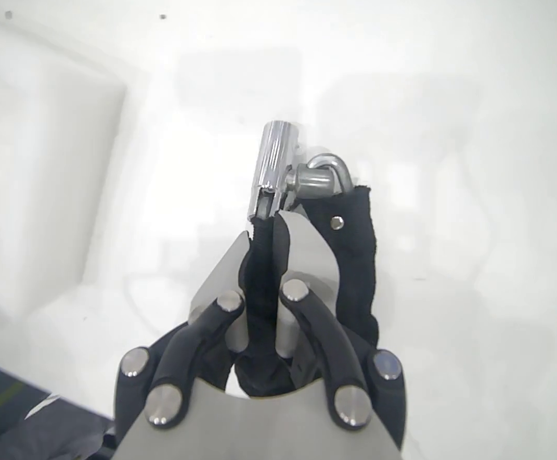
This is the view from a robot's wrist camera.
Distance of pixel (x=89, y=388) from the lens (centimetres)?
22.1 cm.
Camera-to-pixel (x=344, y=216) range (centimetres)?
11.9 cm.
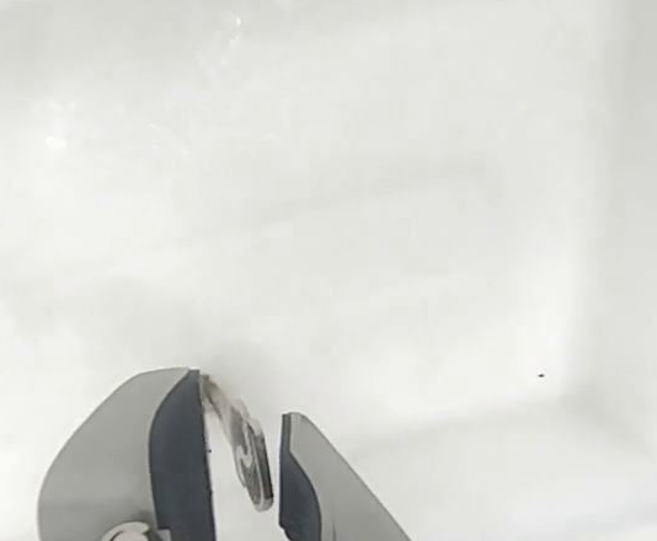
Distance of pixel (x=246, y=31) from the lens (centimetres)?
12.7 cm.
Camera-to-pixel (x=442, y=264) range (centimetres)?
15.6 cm.
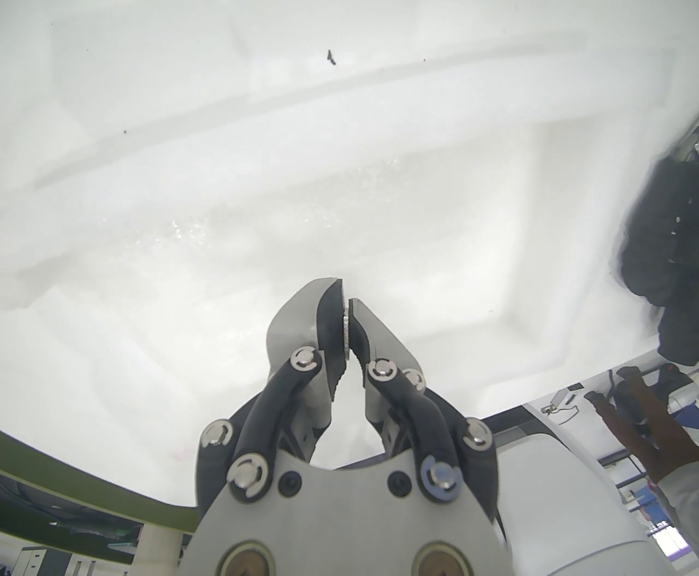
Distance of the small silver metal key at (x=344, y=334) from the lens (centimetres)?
12.6 cm.
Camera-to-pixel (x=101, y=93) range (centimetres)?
8.9 cm.
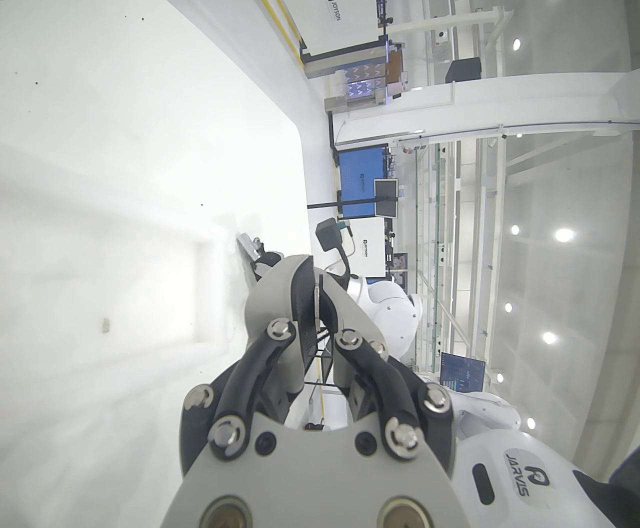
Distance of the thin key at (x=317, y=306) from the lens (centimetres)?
12.6 cm.
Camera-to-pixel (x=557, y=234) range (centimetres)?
341.8 cm.
